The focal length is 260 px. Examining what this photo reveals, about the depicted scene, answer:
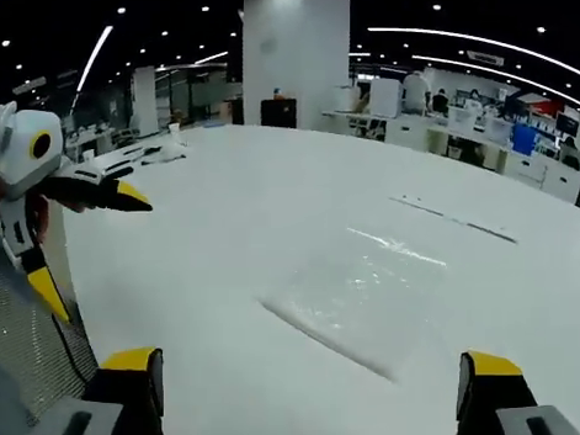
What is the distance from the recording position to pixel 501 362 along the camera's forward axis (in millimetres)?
63

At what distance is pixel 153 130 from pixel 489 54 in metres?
8.150

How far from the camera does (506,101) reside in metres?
3.930

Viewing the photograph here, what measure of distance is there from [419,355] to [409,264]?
0.153 metres

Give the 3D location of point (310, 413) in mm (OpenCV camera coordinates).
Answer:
(14, 156, 165)

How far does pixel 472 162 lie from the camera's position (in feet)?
12.768

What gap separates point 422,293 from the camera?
0.281 meters

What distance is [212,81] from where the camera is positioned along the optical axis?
223.14 inches

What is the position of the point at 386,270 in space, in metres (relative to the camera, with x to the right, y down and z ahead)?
(0.127, 0.070, 0.325)

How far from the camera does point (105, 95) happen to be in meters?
4.462

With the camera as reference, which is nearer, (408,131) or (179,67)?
(408,131)

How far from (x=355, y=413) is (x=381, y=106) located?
2.568 m

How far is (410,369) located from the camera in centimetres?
19.2

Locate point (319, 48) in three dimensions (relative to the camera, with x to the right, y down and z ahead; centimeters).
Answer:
(31.0, -199.6, 259.1)

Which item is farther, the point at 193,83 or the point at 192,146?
the point at 193,83

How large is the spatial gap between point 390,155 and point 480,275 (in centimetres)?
68.9

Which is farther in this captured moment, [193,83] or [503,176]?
[193,83]

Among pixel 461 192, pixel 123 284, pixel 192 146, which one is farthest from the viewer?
pixel 192 146

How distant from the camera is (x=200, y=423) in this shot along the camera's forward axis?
0.501ft

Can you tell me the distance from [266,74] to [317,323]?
3173 millimetres

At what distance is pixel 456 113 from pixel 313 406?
2458mm

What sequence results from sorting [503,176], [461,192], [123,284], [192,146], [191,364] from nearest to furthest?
[191,364]
[123,284]
[461,192]
[503,176]
[192,146]

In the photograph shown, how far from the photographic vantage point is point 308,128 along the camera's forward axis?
2859 millimetres
